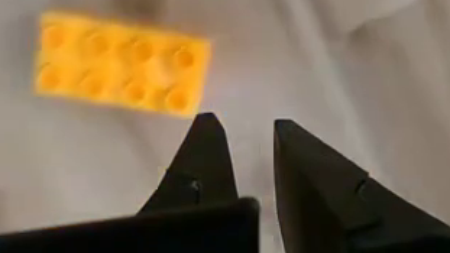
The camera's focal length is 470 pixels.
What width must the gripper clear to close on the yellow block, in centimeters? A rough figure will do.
3 centimeters
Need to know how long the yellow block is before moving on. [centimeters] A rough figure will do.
6 centimeters
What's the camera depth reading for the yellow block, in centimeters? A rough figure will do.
18 centimeters
